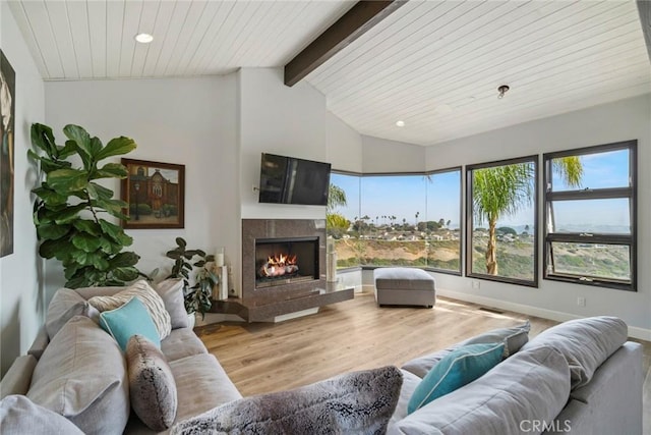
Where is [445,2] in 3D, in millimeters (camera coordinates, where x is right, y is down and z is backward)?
(1055, -1895, -2707)

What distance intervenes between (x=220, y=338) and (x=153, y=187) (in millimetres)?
1854

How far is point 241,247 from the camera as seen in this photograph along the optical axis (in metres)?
3.78

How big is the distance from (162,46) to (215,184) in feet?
5.19

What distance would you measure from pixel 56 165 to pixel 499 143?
5520mm

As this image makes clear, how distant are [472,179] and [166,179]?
15.3 ft

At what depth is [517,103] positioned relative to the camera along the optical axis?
13.4 feet

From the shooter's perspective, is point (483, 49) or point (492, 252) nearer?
point (483, 49)

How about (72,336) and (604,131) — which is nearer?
(72,336)

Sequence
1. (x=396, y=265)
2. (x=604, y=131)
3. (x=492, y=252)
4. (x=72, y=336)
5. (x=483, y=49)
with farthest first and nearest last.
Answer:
(x=396, y=265)
(x=492, y=252)
(x=604, y=131)
(x=483, y=49)
(x=72, y=336)

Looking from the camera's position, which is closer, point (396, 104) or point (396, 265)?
point (396, 104)

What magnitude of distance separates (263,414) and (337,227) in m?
4.89

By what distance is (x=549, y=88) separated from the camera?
3.69 metres

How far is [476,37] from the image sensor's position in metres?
3.05

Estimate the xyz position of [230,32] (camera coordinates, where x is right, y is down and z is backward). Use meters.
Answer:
(-0.90, -1.75, -2.91)

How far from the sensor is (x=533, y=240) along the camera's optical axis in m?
4.47

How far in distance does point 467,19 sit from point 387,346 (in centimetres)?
329

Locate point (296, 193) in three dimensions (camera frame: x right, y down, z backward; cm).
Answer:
(-39, -33, -412)

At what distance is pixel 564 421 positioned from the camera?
0.96 metres

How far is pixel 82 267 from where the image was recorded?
2637 mm

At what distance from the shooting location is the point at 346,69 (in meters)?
3.97

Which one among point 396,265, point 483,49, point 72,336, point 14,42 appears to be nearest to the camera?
point 72,336

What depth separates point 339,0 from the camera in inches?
110
